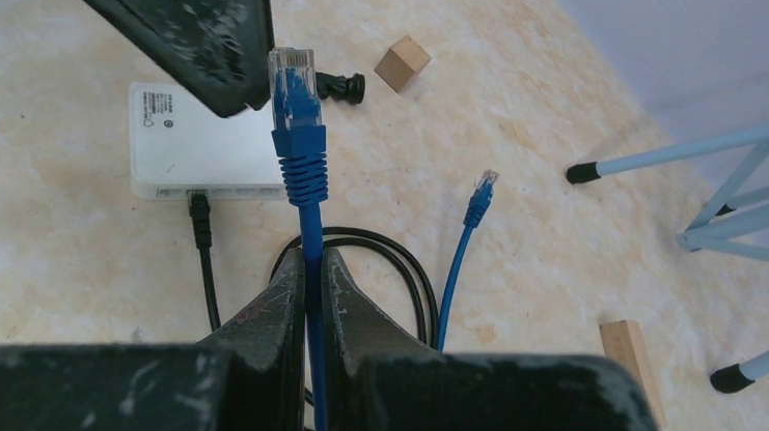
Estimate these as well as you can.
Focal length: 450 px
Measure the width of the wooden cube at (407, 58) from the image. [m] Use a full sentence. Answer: The width across the wooden cube at (407, 58) works out to 0.040 meters.
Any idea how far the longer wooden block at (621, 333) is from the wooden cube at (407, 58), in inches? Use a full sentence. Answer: In the real scene, the longer wooden block at (621, 333) and the wooden cube at (407, 58) are separated by 10.9 inches, point to point.
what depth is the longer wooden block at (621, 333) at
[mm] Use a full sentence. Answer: Measured from the camera, the longer wooden block at (621, 333) is 350 millimeters away.
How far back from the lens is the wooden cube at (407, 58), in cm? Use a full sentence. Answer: In this image, the depth of the wooden cube at (407, 58) is roughly 36.8 centimeters.
